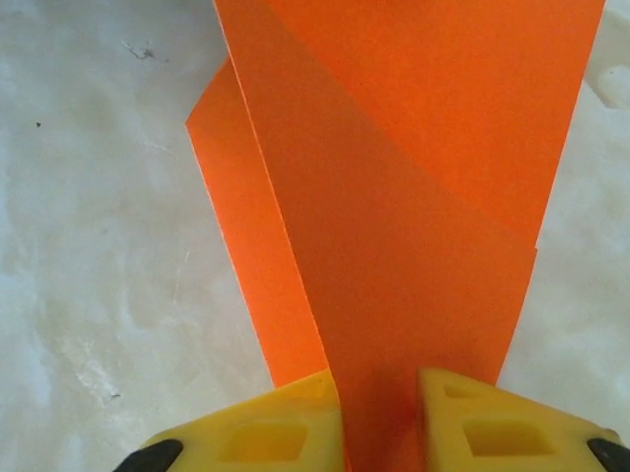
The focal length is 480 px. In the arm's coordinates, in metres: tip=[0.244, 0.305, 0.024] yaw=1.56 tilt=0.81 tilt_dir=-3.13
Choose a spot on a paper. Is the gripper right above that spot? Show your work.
Paper: at (408, 159)
Spot straight below the gripper: (387, 391)
Error right in the image ≈ 0.005 m
Error up in the image ≈ 0.045 m
Image right, in the arm's axes = (cos(yaw), sin(yaw)) = (cos(1.56), sin(1.56)) = (0.011, 1.000)
Image up, in the arm's axes = (-sin(yaw), cos(yaw)) = (-1.000, 0.011)
Move = error right × image right + error up × image up = 0.005 × (0.011, 1.000) + 0.045 × (-1.000, 0.011) = (-0.045, 0.005) m
Goal = tip + move = (0.244, 0.305) + (-0.045, 0.005) = (0.199, 0.310) m
Distance to move = √((-0.045)² + 0.005²) = 0.045 m
Lined up (within 0.02 m)? 0.045 ≥ 0.02, so no
